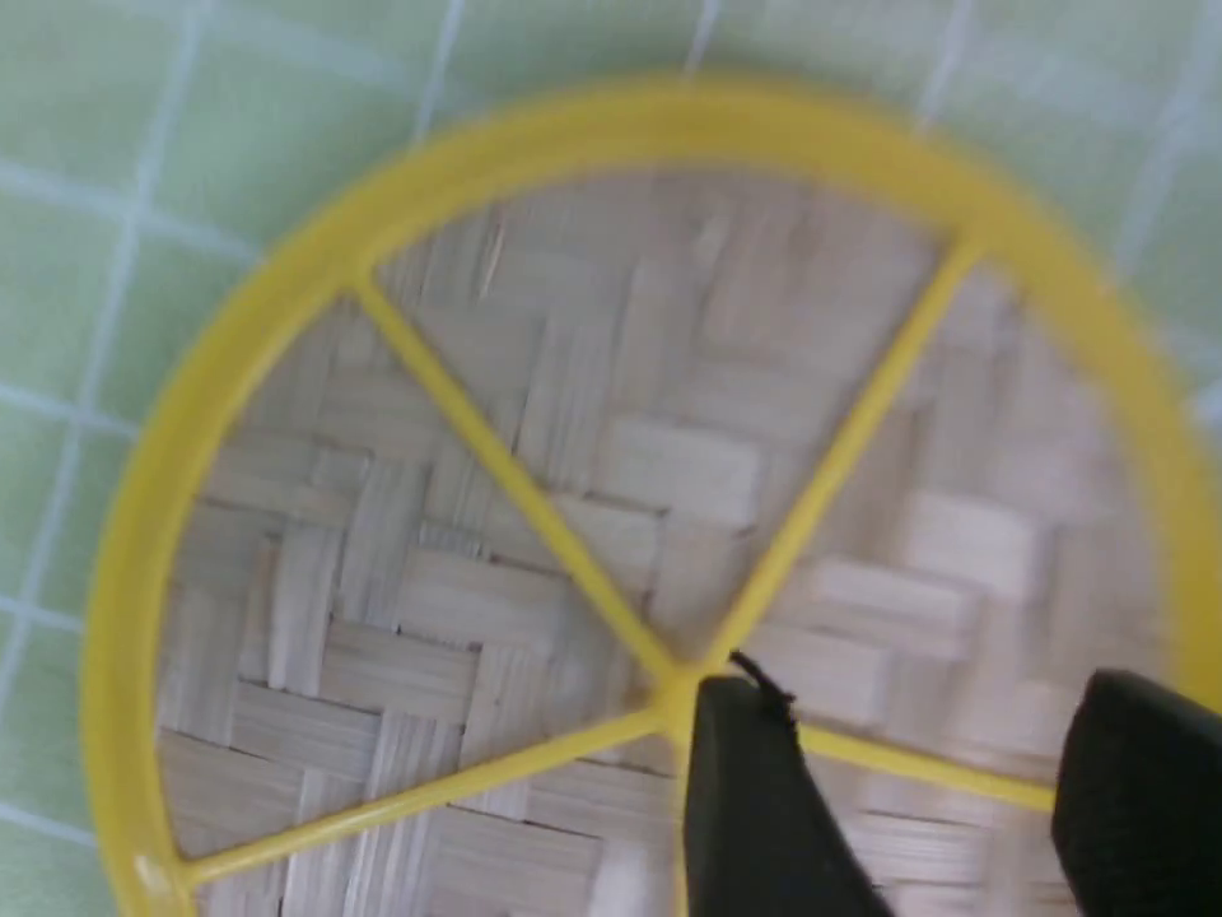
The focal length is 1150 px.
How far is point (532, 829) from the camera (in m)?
0.221
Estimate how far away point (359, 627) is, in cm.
22.4
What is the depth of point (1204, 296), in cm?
24.6
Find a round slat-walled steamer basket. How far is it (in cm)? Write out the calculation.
Pixel: (682, 386)
Edges: (117, 501), (1211, 495)
Size in pixels = sqrt((1211 - 117)**2 + (501 - 495)**2) = 1094 px
Actual size ~ 22.4 cm
Distance from the camera = focal length * actual size / size in pixels = 1150 * 22.4 / 1094 = 23.5 cm
